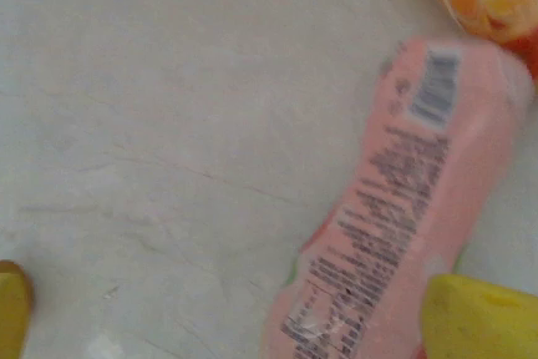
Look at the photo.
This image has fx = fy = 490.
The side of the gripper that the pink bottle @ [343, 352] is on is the right.
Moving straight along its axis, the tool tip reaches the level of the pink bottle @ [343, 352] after 0.054 metres.
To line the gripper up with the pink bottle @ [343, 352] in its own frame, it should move 0.044 metres to the right and 0.084 metres down.
